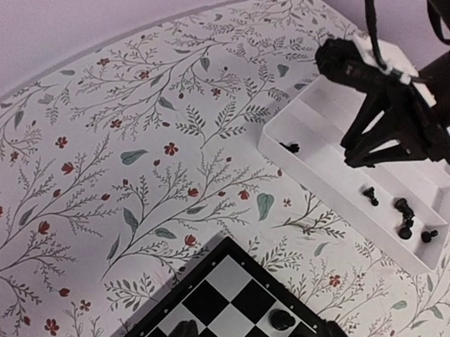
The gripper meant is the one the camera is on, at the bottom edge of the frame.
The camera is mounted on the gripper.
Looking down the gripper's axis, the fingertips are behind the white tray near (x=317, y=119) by 0.302 m.
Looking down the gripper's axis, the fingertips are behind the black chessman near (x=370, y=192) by 0.249 m.
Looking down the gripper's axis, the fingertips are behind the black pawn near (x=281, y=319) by 0.110 m.
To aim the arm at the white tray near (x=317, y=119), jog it 0.075 m to the right and 0.011 m up.
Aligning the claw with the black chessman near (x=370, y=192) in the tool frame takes 0.141 m to the right and 0.067 m down.
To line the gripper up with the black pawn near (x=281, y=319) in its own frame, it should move 0.022 m to the right and 0.130 m down.
